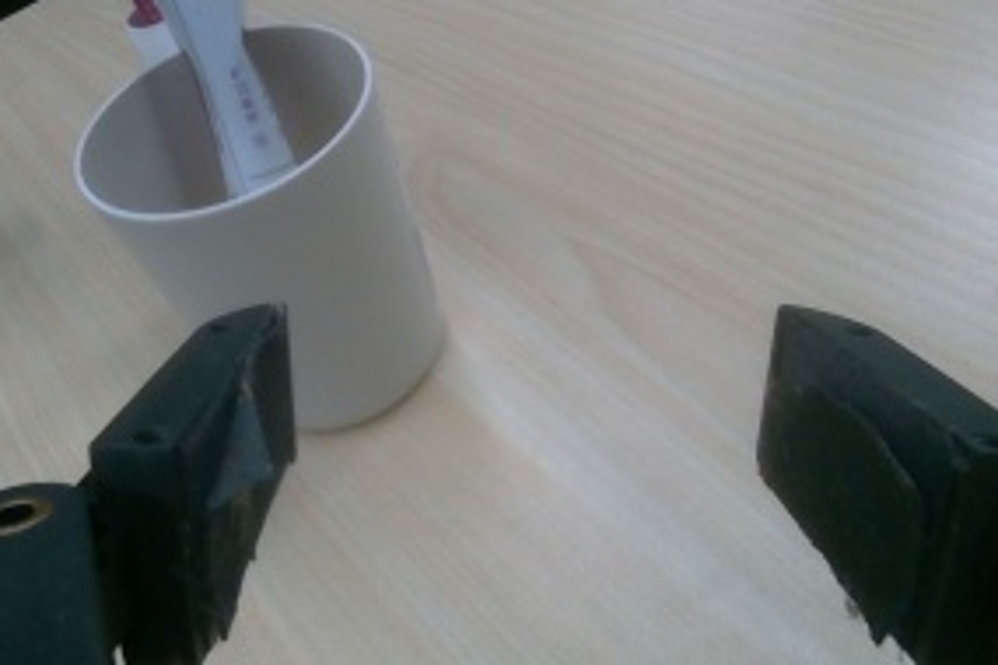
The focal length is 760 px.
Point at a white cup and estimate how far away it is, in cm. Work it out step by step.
Location: (306, 246)
Edge pixels: (148, 272), (403, 198)
Size in pixels = √((403 − 148)² + (272 − 198)²) = 266 px
Actual size ≈ 6.5 cm
Depth = focal length × actual size / size in pixels = 760 × 6.5 / 266 = 18.6 cm
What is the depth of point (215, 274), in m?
0.18
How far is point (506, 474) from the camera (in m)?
0.22
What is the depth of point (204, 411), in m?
0.07
